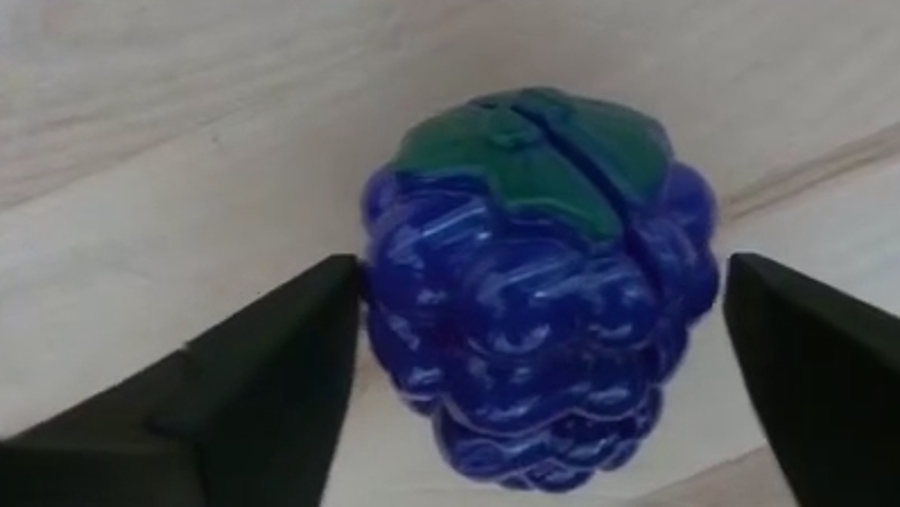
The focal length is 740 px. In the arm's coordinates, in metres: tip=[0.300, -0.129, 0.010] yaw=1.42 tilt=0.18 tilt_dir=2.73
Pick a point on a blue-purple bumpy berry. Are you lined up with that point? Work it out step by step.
Blue-purple bumpy berry: at (541, 320)
Spot straight below the gripper: (550, 292)
Error right in the image ≈ -0.005 m
Error up in the image ≈ 0.007 m (as if seen from straight overhead; perspective puts the point's pixel below the landing spot)
Image right, in the arm's axes = (cos(yaw), sin(yaw)) = (cos(1.42), sin(1.42)) = (0.150, 0.989)
Image up, in the arm's axes = (-sin(yaw), cos(yaw)) = (-0.989, 0.150)
Move = error right × image right + error up × image up = -0.005 × (0.150, 0.989) + 0.007 × (-0.989, 0.150) = (-0.008, -0.004) m
New position = tip + move = (0.300, -0.129) + (-0.008, -0.004) = (0.292, -0.133) m
Length of the move = √((-0.008)² + (-0.004)²) = 0.009 m
Lined up (within 0.02 m)? 0.009 < 0.02, so yes
